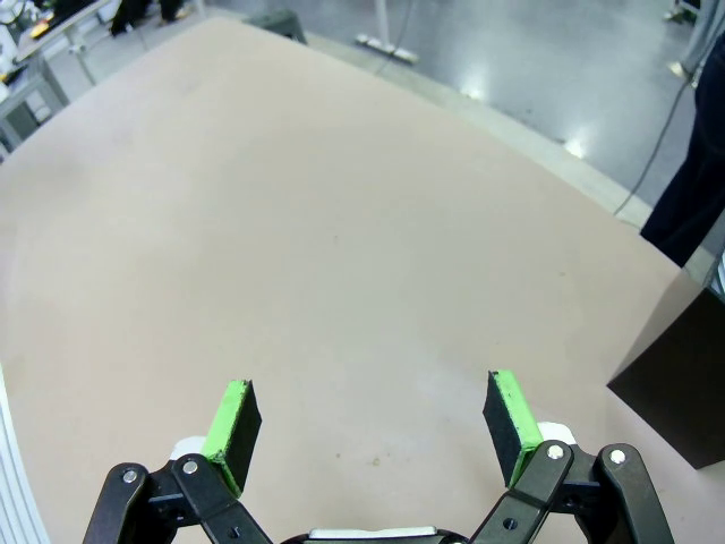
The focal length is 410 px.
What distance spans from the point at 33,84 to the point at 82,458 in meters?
2.00

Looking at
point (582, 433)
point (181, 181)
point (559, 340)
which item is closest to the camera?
point (582, 433)

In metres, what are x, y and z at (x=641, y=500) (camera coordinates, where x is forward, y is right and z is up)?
(0.073, 0.068, -0.053)

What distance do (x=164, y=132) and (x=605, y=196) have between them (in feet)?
5.17

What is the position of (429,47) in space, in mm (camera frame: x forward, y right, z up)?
(2185, 402, 1402)

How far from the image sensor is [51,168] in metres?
0.54

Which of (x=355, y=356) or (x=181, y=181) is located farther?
(x=181, y=181)

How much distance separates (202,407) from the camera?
0.974 feet

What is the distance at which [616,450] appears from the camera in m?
0.09

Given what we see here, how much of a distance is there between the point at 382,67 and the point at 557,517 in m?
2.32

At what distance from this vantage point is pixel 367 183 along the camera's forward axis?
15.64 inches

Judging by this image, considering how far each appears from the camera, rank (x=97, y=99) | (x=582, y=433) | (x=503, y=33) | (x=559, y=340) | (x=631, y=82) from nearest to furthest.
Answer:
(x=582, y=433)
(x=559, y=340)
(x=97, y=99)
(x=631, y=82)
(x=503, y=33)

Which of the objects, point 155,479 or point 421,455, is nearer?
point 155,479

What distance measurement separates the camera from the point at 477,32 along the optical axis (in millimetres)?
2260

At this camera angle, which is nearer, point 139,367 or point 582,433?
point 582,433

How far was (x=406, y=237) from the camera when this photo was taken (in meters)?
0.36

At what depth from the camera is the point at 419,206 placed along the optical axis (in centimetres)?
37.2

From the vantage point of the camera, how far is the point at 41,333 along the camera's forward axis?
35.9 cm

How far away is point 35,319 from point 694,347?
1.949 feet

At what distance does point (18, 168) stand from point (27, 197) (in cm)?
15.6

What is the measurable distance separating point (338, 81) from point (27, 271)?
0.49 m

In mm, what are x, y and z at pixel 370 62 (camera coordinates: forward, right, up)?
(2146, 46, 1249)

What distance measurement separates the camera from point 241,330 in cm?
32.9
